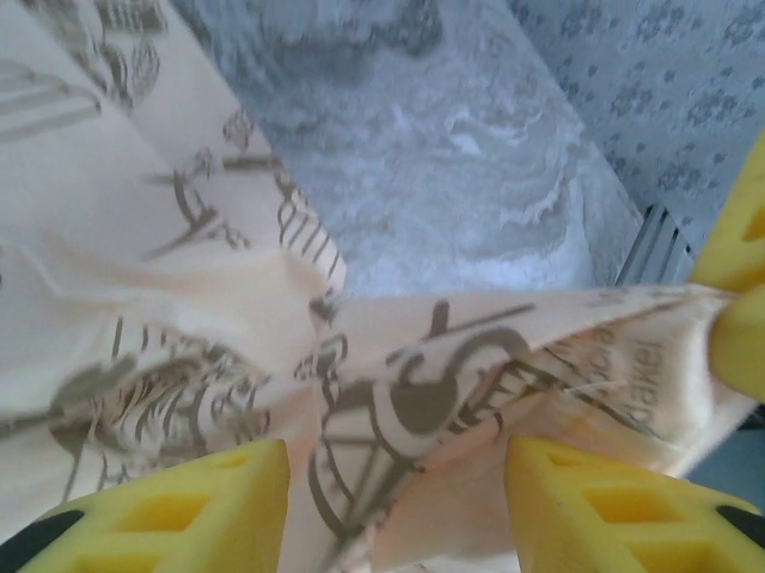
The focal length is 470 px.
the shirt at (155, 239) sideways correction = 4 inches left
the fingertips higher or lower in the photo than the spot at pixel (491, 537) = higher
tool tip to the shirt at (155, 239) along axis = 5 inches
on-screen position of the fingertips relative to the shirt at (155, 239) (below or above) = below
